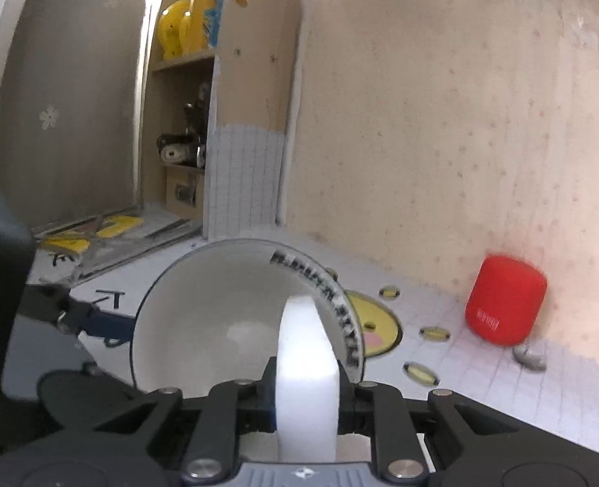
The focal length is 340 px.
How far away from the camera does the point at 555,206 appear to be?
11.13 inches

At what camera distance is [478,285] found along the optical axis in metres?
0.310

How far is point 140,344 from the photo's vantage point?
0.134m

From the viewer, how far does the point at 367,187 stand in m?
0.437

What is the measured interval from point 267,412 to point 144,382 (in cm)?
7.4

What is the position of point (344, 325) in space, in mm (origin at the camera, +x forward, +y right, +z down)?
(158, 21, 39)

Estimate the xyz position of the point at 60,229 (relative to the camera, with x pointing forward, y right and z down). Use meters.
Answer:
(0.400, -0.339, -0.031)

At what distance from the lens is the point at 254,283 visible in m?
0.163

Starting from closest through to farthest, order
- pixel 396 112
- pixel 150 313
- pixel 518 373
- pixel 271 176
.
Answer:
pixel 150 313
pixel 518 373
pixel 396 112
pixel 271 176

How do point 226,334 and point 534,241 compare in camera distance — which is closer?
point 226,334

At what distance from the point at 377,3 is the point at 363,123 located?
174 mm

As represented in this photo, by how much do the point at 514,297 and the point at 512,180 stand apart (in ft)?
0.417

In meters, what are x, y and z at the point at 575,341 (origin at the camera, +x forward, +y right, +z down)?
(0.282, 0.315, 0.099)

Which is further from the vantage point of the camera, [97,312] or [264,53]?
[264,53]

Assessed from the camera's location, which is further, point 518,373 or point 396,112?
point 396,112

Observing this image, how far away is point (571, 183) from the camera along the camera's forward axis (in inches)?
10.45

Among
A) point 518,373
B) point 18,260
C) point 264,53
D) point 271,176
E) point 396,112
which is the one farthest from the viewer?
point 271,176

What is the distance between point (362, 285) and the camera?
38.1 centimetres

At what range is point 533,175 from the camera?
29.4cm

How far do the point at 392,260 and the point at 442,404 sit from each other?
36.9 cm

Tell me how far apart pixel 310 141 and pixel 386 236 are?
0.172 meters

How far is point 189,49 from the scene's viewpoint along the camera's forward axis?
42.5 cm

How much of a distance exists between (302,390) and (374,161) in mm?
381
